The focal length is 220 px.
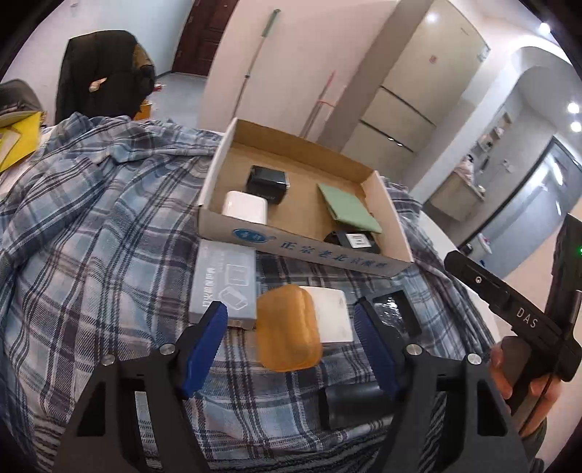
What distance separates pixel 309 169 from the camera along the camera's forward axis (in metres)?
0.332

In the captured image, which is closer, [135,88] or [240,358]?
[240,358]

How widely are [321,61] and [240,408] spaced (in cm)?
171.4

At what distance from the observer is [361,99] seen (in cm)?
109.3

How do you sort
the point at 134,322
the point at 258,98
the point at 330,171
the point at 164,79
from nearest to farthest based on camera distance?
the point at 134,322
the point at 330,171
the point at 258,98
the point at 164,79

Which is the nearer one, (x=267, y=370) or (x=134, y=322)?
(x=134, y=322)

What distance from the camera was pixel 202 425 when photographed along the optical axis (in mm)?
96

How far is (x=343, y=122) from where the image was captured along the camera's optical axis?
1.267m

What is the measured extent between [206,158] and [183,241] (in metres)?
0.139

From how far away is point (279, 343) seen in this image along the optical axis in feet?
0.452

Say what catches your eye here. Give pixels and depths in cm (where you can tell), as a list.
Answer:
- yellow bag (18, 138)
- amber translucent case (287, 328): 14.0 cm
- grey box (226, 284): 15.4 cm
- open cardboard box (218, 160)
- white card (333, 313): 17.4 cm
- white block (246, 207): 19.7 cm

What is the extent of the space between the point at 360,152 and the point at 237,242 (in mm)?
1296

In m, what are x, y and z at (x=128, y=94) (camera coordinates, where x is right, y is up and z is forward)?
(-0.889, 0.829, 0.761)

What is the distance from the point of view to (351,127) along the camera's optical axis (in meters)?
1.175

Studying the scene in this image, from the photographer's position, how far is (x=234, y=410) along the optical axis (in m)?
0.115

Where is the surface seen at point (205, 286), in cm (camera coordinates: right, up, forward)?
(-6.0, -2.9, 14.6)

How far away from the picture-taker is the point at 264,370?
0.141 metres

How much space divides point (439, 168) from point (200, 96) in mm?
2826
